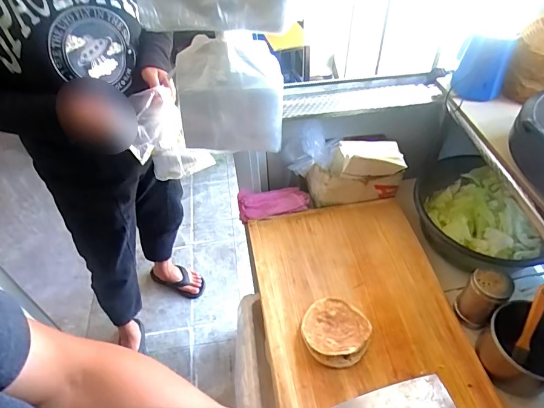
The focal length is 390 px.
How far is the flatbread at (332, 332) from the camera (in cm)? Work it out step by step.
Edge pixels: (300, 332), (372, 332)
Real size ≈ 11.9 cm
Size in pixels = 372 − 300 = 72 px
Distance = focal length × real size ÷ size in pixels = 390 × 11.9 ÷ 72 = 64.5 cm
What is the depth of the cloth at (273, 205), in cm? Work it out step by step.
Edge pixels: (238, 207), (310, 198)
Real size ≈ 16.1 cm
Size in pixels = √((310 − 238)² + (207 − 198)²) = 73 px
Distance = focal length × real size ÷ size in pixels = 390 × 16.1 ÷ 73 = 86.0 cm
